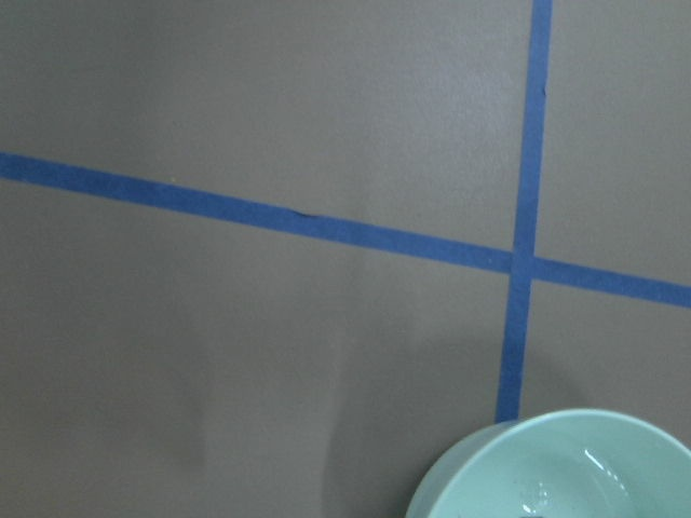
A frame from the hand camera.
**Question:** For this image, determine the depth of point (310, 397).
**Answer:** About 19.4 cm

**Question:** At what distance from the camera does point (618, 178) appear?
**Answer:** About 22.8 cm

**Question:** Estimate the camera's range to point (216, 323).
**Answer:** About 19.2 cm

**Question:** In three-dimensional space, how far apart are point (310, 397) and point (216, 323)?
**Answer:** About 4.6 cm

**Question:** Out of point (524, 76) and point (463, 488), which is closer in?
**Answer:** Point (463, 488)

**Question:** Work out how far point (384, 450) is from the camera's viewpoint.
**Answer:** About 19.5 cm

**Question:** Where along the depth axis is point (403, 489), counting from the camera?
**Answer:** About 19.4 cm

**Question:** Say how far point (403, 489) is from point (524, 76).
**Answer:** About 18.6 cm

